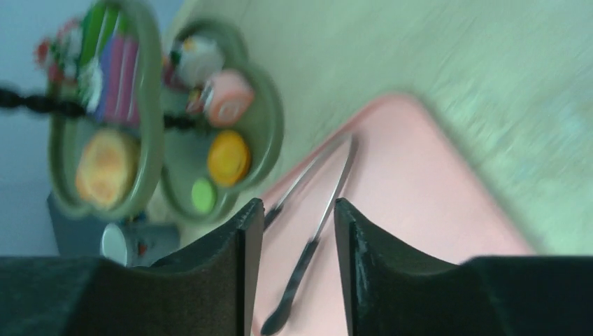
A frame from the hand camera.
Q1. Let me check the distance from the pink roll at x=226, y=105 to the point at x=531, y=16. (in cm) Leave out the unit.
A1. 28.4

Q2. The point at x=540, y=52 and the point at x=166, y=96: which of them is farther from the lens?
A2. point at x=166, y=96

Q3. Taking depth into account, what's the distance between the point at x=170, y=128 and the point at x=166, y=96 (cm)? Leave out the unit.
A3. 4.7

Q4. In this photo, does the pink roll at x=226, y=105 lie less than 20 cm from the point the shot was taken from?
A4. No.

Q5. How much distance lies between the point at x=321, y=143 and the point at x=540, y=52, point to point (cm)? Leave out the unit.
A5. 19.0

Q6. Check: the point at x=35, y=152 nearer than 100 cm to camera?
A6. Yes.

Q7. Distance of the point at x=356, y=146 from the lens (cm)? Leave out the unit.
A7. 29.2

